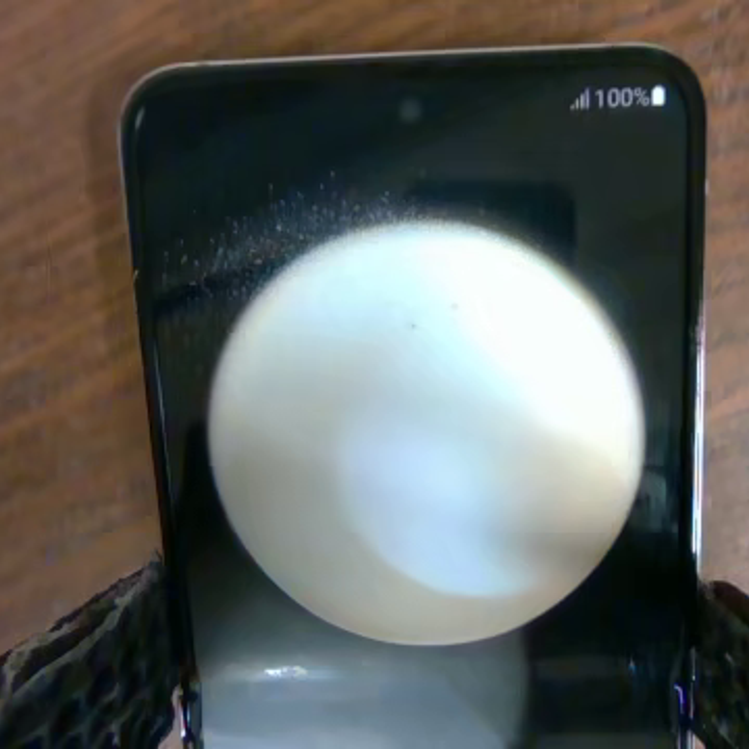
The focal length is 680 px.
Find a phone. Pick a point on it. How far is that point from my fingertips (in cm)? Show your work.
Where the fingertips would meet: pixel (439, 614), depth ~ 9.5 cm
Phone: pixel (535, 144), depth ~ 8.1 cm
Forward = object depth - fingertip depth = 8.1 - 9.5 = -1.4 cm
Right of the fingertips ~ 1.2 cm
Down from the fingertips ~ -6.1 cm
Straight-line distance = sqrt(forward**2 + right**2 + down**2) = sqrt((-1.4)**2 + 1.2**2 + (-6.1)**2) = 6.4 cm
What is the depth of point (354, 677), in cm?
9.1
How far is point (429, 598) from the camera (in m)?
0.09
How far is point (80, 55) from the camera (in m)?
0.09
